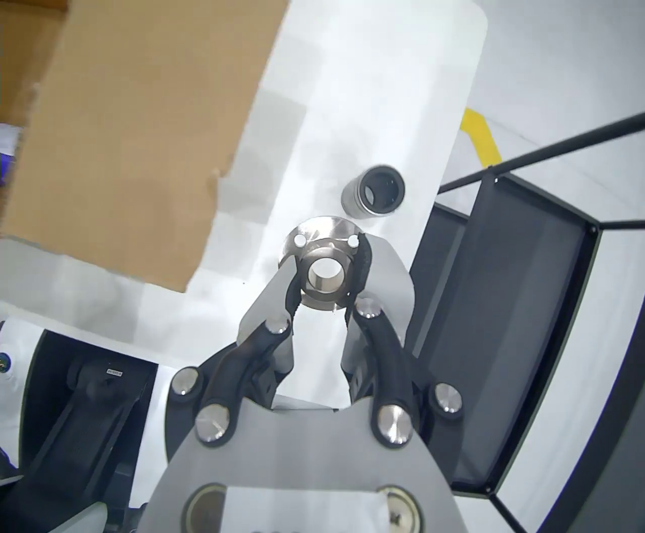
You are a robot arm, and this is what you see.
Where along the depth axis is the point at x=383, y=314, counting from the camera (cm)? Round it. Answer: around 8 centimetres
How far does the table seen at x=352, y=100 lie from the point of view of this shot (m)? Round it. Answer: around 0.29 metres
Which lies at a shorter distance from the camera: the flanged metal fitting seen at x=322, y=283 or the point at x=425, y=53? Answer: the flanged metal fitting seen at x=322, y=283
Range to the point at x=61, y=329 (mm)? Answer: around 283 millimetres
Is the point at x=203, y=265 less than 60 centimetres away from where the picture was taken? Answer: yes
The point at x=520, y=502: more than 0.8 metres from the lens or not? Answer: yes
